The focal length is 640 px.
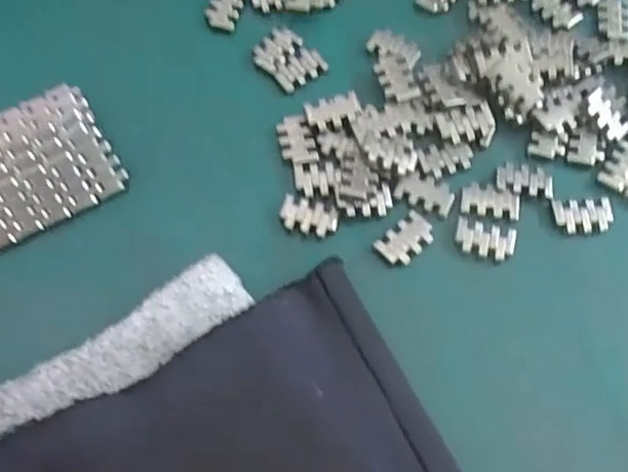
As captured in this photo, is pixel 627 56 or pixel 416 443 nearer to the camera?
pixel 416 443

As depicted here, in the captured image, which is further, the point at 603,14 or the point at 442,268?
the point at 603,14

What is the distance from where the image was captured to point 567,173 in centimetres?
22.8

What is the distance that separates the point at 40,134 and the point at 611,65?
212mm

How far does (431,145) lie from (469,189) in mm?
22

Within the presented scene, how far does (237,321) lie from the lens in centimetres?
19.5

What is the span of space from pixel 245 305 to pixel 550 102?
0.134m

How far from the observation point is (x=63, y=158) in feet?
0.711

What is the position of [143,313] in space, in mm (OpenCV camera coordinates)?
(-53, 24, 198)

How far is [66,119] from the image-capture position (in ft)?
0.728

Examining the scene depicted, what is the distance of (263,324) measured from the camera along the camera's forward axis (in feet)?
0.645

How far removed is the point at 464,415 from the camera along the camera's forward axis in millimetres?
195

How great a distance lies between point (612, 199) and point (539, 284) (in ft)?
0.140

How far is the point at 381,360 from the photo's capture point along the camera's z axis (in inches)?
7.73

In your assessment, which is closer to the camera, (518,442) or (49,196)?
(518,442)

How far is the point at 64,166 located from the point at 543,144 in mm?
170

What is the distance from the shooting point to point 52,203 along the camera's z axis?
0.714 feet

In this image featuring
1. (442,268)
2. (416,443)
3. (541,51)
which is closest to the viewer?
(416,443)

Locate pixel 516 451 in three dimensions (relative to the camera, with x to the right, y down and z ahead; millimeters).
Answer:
(61, 65, 192)

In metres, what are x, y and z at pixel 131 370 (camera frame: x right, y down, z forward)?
(-0.055, 0.041, 0.192)

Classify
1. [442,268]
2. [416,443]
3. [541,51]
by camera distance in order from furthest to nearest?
1. [541,51]
2. [442,268]
3. [416,443]

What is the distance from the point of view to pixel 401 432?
7.31 inches

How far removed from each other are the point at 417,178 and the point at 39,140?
0.431 ft
